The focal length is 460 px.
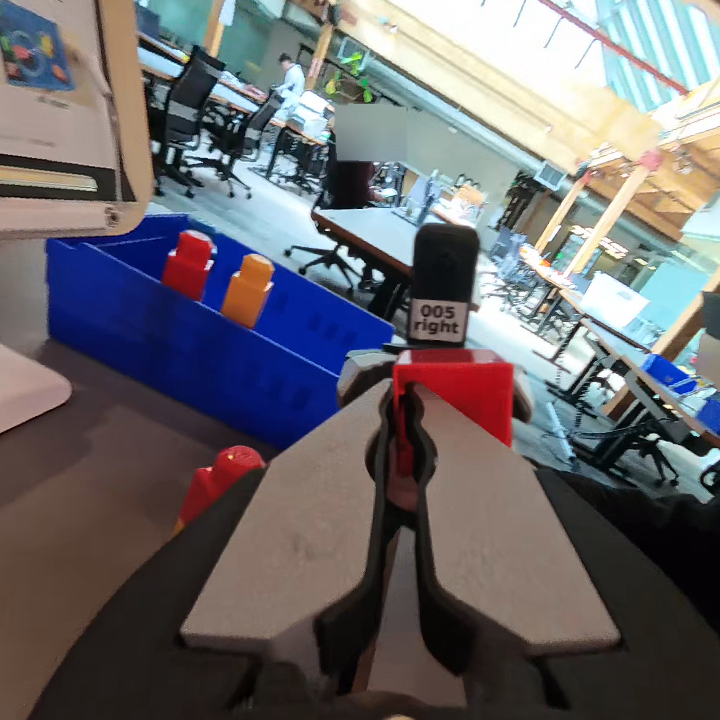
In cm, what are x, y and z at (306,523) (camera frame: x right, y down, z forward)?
(-0.9, 3.0, 8.0)

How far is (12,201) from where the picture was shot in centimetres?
27.6

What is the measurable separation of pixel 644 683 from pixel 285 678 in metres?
0.046

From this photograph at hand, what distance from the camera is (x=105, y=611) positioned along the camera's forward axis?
6.7 cm

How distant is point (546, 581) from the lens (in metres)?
0.065

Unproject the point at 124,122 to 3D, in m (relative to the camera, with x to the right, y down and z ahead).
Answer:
(-0.158, -0.157, 0.364)

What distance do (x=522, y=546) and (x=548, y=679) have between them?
0.022 metres

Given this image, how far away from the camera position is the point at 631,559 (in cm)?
6.7

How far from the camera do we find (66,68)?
315 mm

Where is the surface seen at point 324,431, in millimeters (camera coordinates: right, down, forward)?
(-8, 18, 106)

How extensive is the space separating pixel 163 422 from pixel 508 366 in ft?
1.168

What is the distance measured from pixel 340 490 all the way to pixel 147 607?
1.45 inches

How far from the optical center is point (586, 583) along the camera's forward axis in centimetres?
6.4

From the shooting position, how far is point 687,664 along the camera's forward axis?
5.1 cm

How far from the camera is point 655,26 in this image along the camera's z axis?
4.948 metres

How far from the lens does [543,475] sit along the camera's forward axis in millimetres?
88
